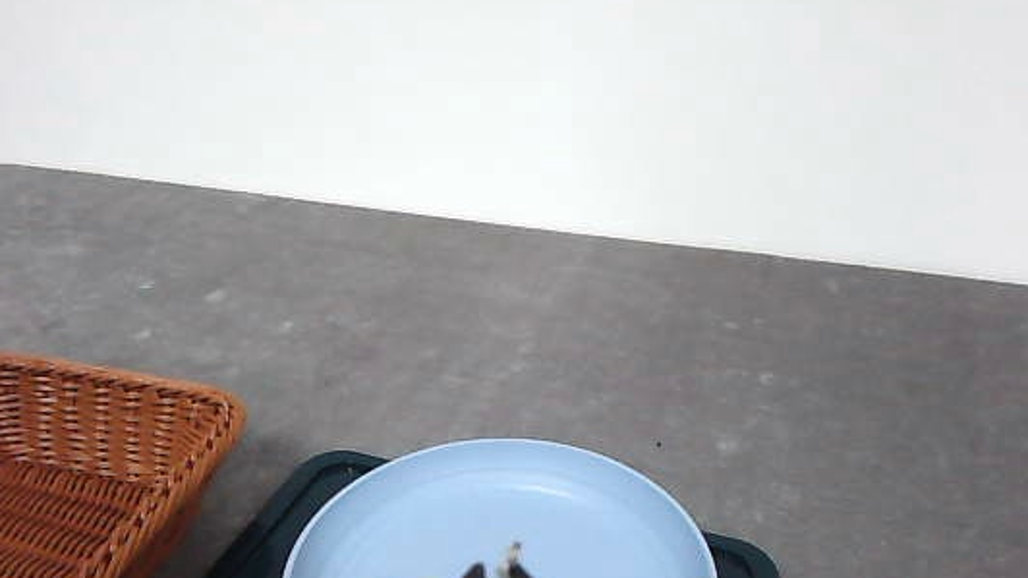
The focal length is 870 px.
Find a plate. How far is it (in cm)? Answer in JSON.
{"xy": [609, 542], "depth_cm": 44.1}
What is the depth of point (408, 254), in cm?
75.7
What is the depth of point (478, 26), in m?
0.719
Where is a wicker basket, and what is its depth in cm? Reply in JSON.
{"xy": [29, 484], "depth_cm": 49.2}
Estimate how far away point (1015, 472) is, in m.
0.506
